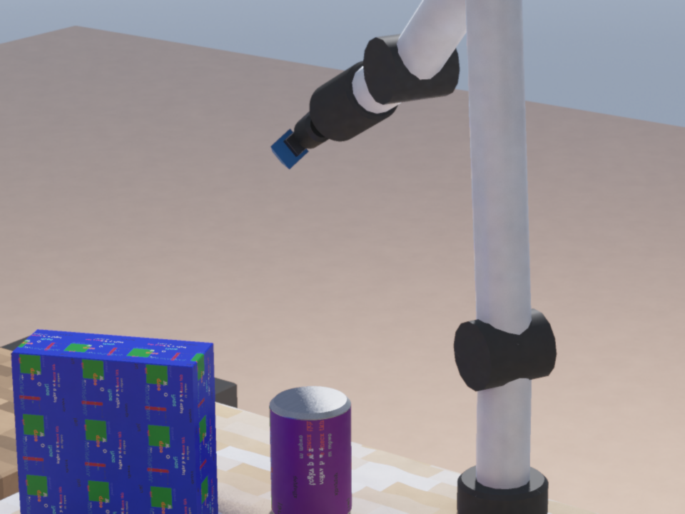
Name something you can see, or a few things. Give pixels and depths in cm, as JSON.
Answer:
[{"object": "can", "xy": [310, 451], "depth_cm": 194.9}]

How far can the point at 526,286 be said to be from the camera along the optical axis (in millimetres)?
1922

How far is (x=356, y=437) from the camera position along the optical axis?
169.53 inches

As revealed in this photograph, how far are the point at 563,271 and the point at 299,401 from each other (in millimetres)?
3362

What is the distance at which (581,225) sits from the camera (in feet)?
18.482

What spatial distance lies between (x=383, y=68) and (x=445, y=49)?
7.7 cm

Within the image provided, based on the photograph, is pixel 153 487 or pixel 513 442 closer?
pixel 153 487

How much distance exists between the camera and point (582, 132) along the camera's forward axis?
652.9 cm

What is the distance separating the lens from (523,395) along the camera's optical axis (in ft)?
6.378

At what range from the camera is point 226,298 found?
201.40 inches

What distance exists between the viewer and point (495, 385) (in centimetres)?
192.8

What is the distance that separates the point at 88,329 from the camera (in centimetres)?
491.8

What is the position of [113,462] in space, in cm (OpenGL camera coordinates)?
(-19.2, -17.3, -183.6)

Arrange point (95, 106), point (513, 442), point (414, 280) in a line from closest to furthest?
point (513, 442)
point (414, 280)
point (95, 106)

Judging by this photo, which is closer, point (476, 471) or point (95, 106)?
point (476, 471)

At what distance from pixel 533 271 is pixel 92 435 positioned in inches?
138.40

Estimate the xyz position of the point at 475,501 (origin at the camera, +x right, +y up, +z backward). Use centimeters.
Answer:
(11.9, -21.9, -196.1)

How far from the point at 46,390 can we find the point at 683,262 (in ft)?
12.052
